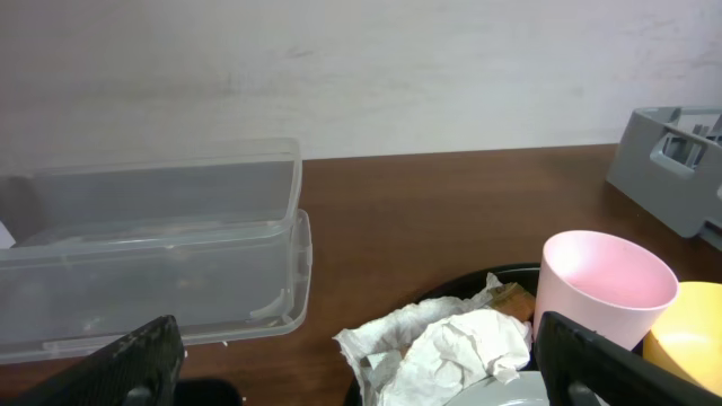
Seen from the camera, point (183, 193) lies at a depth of 453 mm.
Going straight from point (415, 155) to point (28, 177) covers 522 mm.
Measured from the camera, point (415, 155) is 635 mm away.
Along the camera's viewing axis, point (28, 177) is 404 mm out.
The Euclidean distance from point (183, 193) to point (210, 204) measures 34 mm.
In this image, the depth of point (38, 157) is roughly 599 mm.
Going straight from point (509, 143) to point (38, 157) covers 798 mm.
